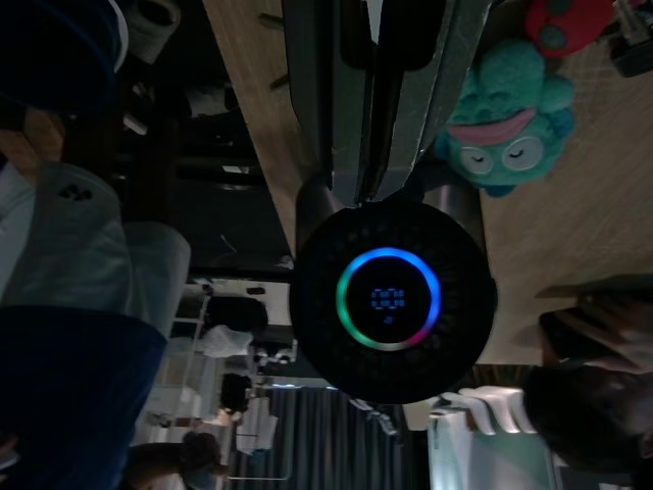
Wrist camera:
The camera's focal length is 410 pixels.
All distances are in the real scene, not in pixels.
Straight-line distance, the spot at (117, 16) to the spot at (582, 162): 0.92m.
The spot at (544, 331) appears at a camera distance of 0.57m.
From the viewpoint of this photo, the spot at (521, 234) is 0.43m away.
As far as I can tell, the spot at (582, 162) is 0.32m from the camera.
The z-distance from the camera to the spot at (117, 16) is 0.85m.
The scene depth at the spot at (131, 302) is 0.81m.
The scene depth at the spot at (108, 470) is 0.69m.
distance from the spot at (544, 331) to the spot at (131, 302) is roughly 0.73m
